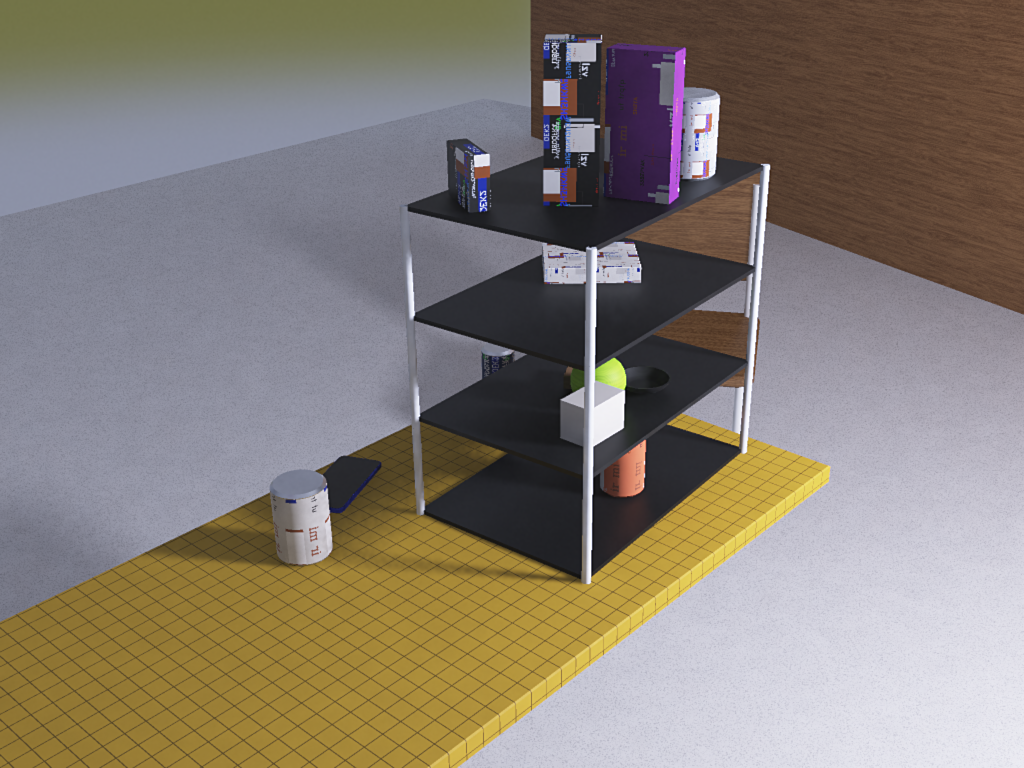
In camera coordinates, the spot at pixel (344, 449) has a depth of 3.50 m.
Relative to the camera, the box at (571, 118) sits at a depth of 1.44 m.
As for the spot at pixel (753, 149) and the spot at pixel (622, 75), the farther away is the spot at pixel (753, 149).
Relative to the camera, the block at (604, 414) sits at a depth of 1.54 m.
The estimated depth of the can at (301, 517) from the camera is 1.54 m.
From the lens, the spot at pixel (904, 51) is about 4.53 m away.
